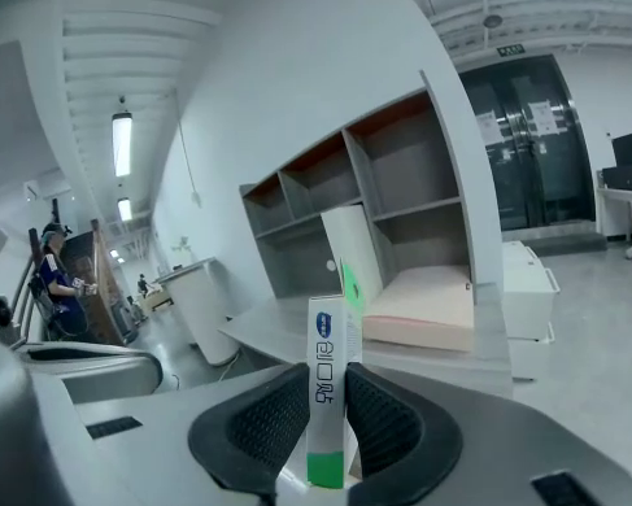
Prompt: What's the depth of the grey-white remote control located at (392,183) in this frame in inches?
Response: not in this picture

Prompt: Locate the slim white-and-green carton and estimate the distance from the camera (inches).
Response: (326,367), 3.8 in

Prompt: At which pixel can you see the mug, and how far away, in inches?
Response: can't see any mug

